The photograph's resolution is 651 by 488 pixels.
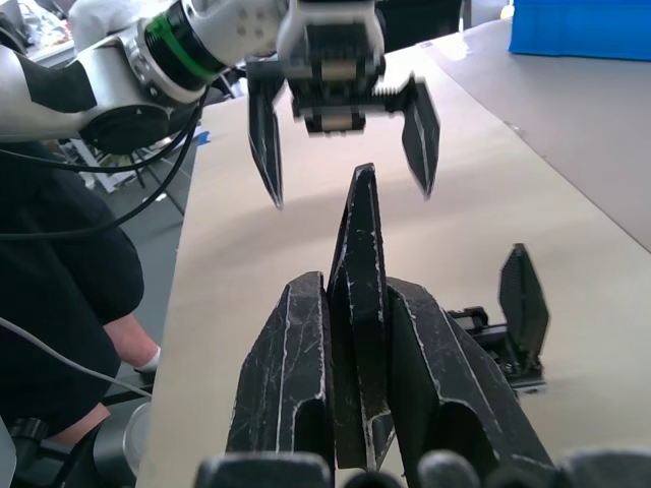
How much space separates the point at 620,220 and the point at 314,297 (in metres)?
0.346

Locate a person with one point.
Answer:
(61, 285)

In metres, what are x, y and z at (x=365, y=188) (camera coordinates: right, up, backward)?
(0.009, 0.012, -0.089)

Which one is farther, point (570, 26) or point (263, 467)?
point (570, 26)

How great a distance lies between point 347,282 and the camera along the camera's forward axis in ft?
0.254

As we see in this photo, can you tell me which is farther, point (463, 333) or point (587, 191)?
point (587, 191)

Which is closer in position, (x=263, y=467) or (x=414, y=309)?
(x=263, y=467)

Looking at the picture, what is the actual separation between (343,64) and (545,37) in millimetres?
486

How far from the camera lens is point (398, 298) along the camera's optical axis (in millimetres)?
77

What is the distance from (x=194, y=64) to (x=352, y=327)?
11.39 inches

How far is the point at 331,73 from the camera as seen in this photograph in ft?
0.715

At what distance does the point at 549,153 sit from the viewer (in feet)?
1.323

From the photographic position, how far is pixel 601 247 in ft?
1.002

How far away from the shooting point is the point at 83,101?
30.6cm

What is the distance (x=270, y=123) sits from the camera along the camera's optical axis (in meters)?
0.218

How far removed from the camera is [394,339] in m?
0.075

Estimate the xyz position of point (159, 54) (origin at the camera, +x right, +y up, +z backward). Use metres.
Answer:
(-0.125, 0.140, -0.296)

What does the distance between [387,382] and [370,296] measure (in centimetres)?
1.7
